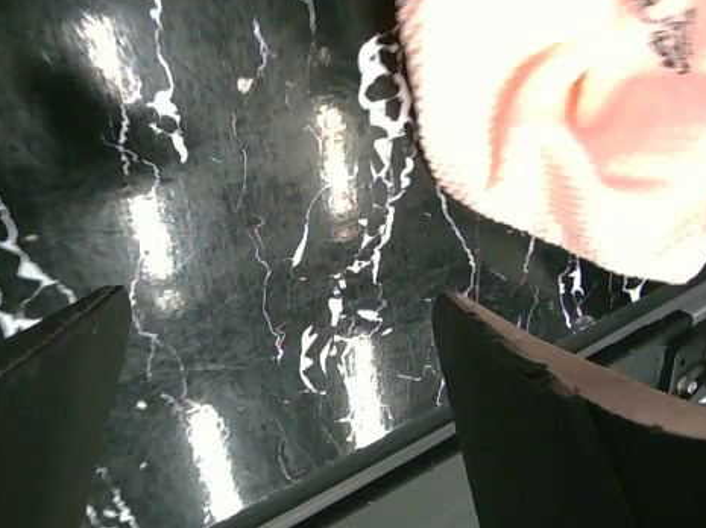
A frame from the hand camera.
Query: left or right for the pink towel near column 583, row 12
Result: Right
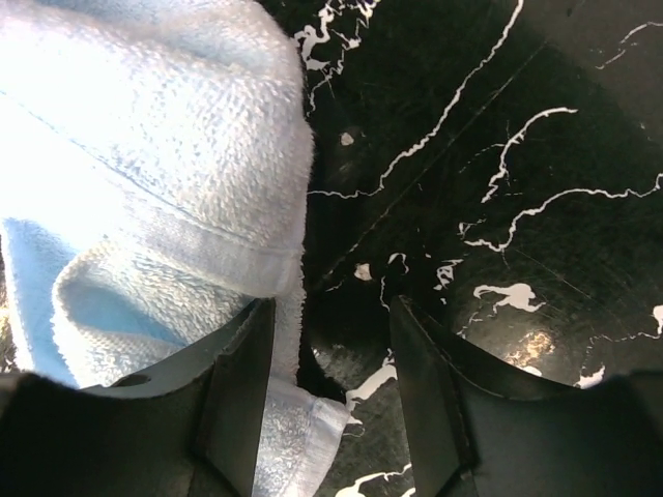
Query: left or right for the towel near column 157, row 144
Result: Left
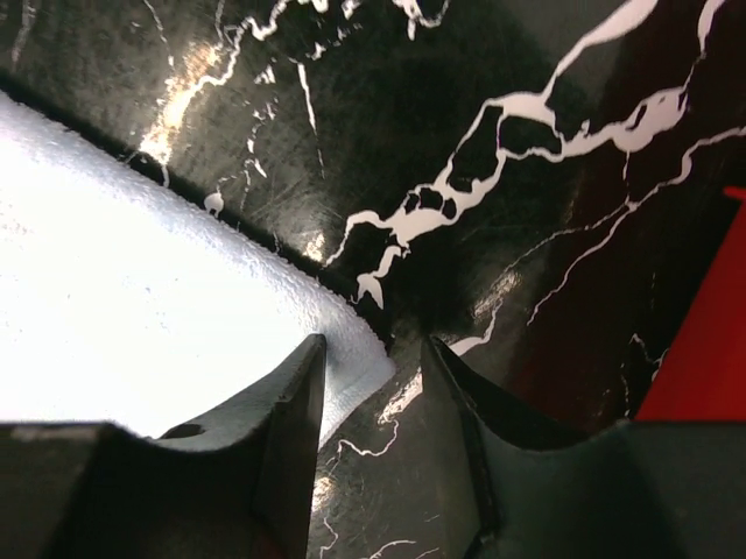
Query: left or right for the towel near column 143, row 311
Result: Left
